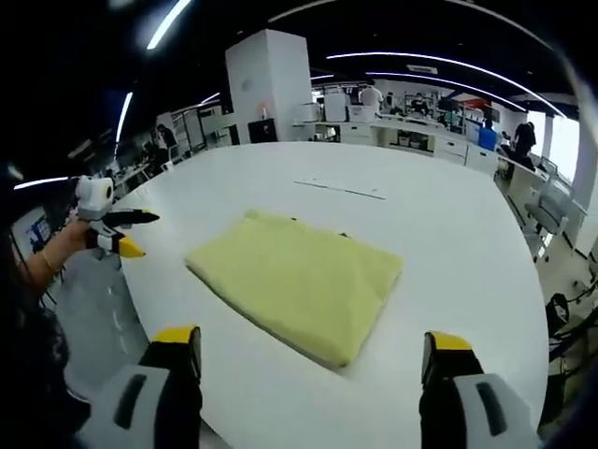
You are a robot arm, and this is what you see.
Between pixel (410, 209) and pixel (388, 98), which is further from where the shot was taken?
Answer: pixel (388, 98)
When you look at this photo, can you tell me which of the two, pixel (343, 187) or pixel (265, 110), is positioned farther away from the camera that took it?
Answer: pixel (265, 110)
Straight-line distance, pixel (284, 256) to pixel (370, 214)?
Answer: about 222 millimeters
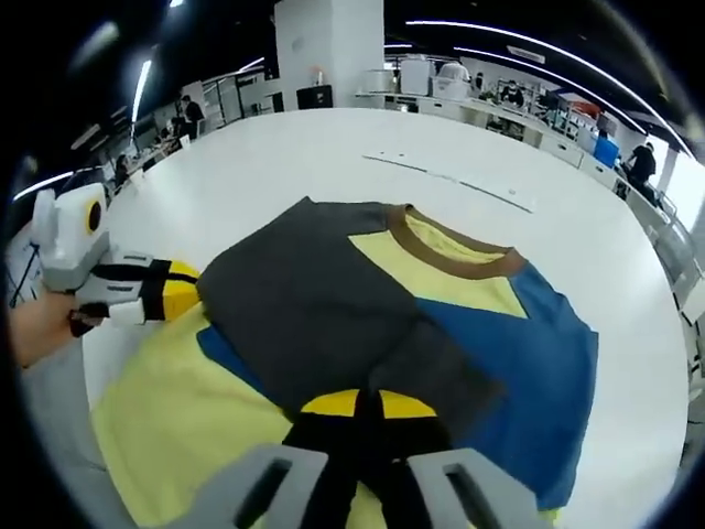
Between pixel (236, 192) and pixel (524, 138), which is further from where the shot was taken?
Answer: pixel (524, 138)
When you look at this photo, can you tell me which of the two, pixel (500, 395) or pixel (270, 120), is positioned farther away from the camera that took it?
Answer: pixel (270, 120)
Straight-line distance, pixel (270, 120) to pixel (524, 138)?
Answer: about 4300 millimeters
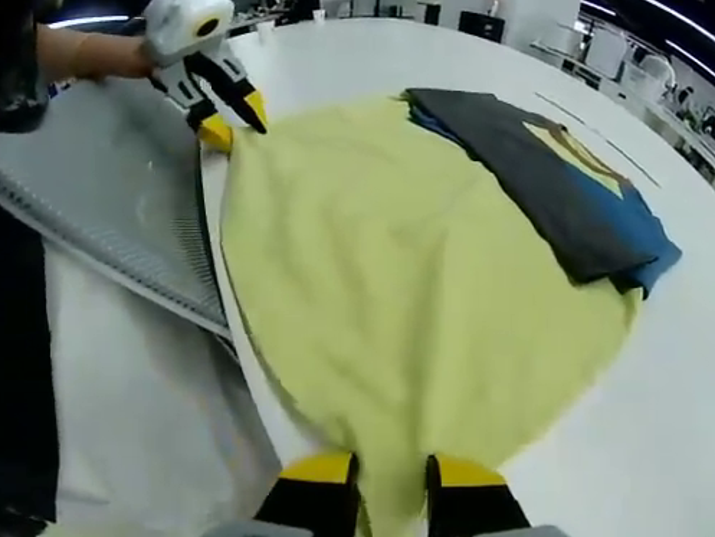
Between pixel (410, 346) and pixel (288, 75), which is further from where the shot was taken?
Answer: pixel (288, 75)
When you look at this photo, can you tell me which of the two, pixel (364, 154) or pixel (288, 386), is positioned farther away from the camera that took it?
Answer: pixel (364, 154)
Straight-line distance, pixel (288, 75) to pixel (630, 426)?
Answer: about 612 millimeters
